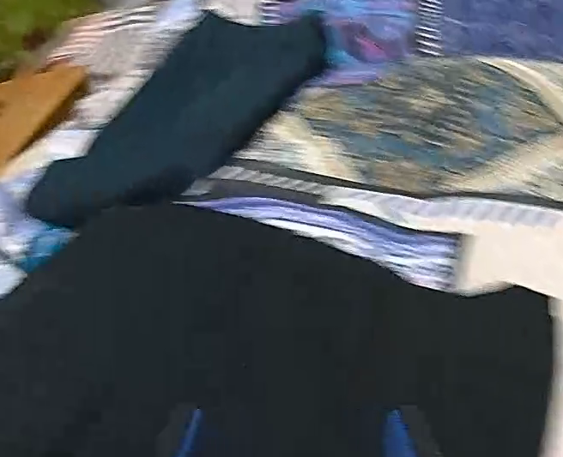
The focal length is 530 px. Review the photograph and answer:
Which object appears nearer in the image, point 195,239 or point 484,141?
point 195,239

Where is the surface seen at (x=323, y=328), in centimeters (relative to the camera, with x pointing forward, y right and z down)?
(21.3, 1.7, 4.1)

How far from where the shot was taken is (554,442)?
171mm

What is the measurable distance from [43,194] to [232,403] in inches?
15.41

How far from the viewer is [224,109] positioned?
461 millimetres

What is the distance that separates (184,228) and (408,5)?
0.45 m

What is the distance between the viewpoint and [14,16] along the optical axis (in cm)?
134.3

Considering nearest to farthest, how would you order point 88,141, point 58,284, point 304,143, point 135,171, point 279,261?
1. point 279,261
2. point 58,284
3. point 304,143
4. point 135,171
5. point 88,141

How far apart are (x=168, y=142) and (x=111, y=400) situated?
0.29 m

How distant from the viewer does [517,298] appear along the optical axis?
0.677 feet

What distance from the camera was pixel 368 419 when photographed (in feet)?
0.58

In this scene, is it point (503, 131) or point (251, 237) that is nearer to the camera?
point (251, 237)

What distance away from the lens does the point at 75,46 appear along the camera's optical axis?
1.00 meters

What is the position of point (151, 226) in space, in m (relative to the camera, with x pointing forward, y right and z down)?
(0.287, -0.072, -0.002)

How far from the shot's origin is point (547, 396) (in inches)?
6.76

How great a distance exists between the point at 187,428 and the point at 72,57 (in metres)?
1.01

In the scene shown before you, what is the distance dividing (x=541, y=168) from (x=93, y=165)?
0.40 m

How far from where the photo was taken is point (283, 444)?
0.18 meters

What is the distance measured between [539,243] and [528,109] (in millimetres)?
131

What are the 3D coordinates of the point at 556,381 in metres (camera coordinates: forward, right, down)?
(0.177, 0.106, 0.056)

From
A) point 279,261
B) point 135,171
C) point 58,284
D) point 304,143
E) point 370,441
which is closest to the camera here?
point 370,441

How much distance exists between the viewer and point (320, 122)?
15.45 inches

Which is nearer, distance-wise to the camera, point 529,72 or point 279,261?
point 279,261
